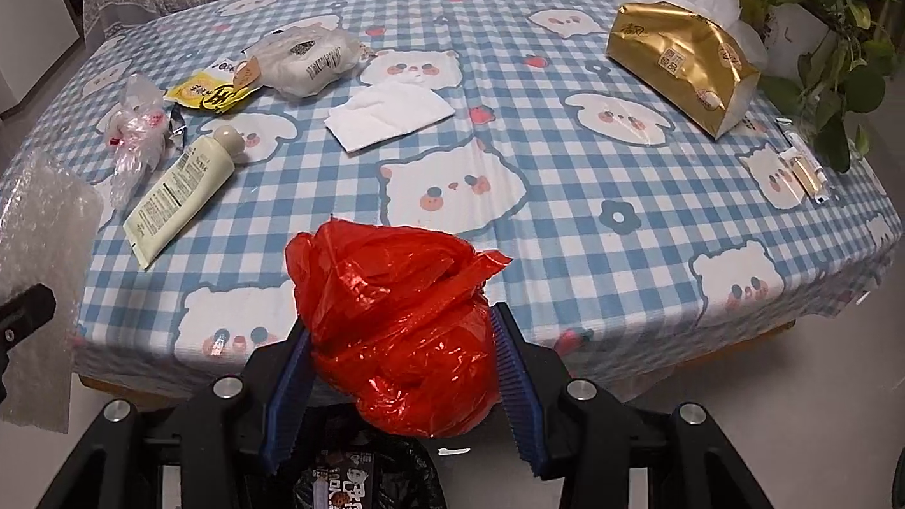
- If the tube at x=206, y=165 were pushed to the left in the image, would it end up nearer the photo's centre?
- no
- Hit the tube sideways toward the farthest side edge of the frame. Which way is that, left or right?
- right
